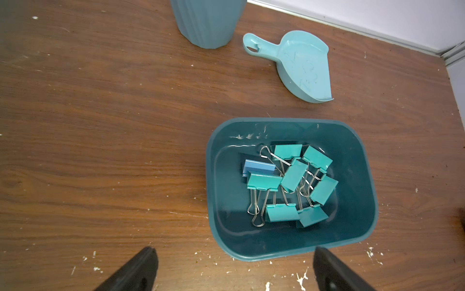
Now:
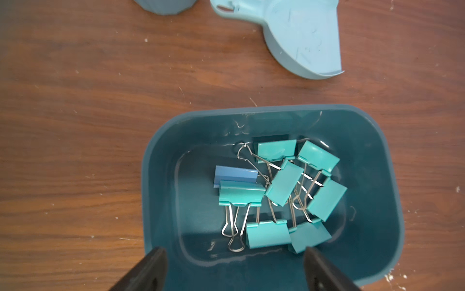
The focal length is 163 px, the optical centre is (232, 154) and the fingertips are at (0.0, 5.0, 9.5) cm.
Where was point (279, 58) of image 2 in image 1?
[288, 85]
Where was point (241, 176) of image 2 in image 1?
[263, 168]
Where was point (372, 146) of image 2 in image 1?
[355, 153]
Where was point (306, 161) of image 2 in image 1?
[309, 161]
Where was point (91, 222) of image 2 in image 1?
[148, 198]
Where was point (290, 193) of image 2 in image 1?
[297, 185]
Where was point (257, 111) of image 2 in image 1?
[277, 120]
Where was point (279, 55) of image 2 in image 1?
[288, 84]
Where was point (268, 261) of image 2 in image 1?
[283, 233]
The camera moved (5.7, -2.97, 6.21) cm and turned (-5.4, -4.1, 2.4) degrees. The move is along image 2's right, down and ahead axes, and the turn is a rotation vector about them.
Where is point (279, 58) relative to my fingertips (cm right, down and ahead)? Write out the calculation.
Same point in image 1: (288, 85)
Lens distortion: small
Corrected for the turn = (288, 85) rotated by (5.4, 4.1, -2.4) degrees = (301, 61)
Disparity in x = 301 - 279 = 22 px
Pixels from centre = 301 - 232 = 69 px
Depth = (focal length × move right - pixels from centre × move ahead) / disparity = (163 × 5.7 - 69 × 6.21) / 22 = (929.1 - 428.49) / 22 = 500.61 / 22 = 22.8 cm
Right of the camera ≈ 6.5 cm
Down from the camera ≈ -12.6 cm
Offset = (right, down, depth) - fingertips = (6.5, -12.6, 22.8) - (0.0, 5.0, 9.5) = (6.5, -17.6, 13.3) cm
If I closed now, would that point be between the fingertips? no
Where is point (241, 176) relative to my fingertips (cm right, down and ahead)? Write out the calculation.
Same point in image 1: (263, 168)
Lens distortion: small
Corrected for the turn = (263, 168) rotated by (5.4, 4.1, -2.4) degrees = (275, 151)
Disparity in x = 275 - 241 = 34 px
Pixels from centre = 275 - 232 = 43 px
Depth = (focal length × move right - pixels from centre × move ahead) / disparity = (163 × 5.7 - 43 × 6.21) / 34 = (929.1 - 267.03) / 34 = 662.07 / 34 = 19.5 cm
Right of the camera ≈ 1.0 cm
Down from the camera ≈ 2.5 cm
Offset = (right, down, depth) - fingertips = (1.0, 2.5, 19.5) - (0.0, 5.0, 9.5) = (1.0, -2.5, 10.0) cm
If I closed now, would that point be between the fingertips? no
